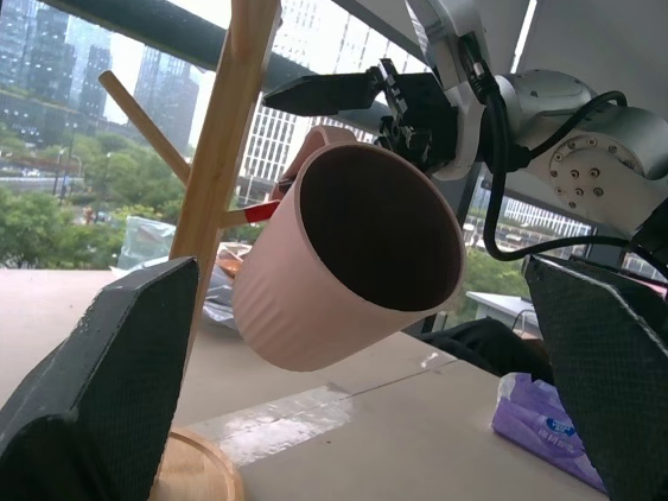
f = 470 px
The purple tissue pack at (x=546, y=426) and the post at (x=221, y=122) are 0.442 meters apart.
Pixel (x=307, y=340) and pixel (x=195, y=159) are 0.106 meters apart.
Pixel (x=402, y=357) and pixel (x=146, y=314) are 0.615 meters apart.
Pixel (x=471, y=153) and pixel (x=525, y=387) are 0.332 meters apart.
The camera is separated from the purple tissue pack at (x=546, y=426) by 0.478 meters.
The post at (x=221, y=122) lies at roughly 0.226 meters from the camera.
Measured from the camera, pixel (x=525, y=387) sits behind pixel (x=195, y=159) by 0.285 meters.
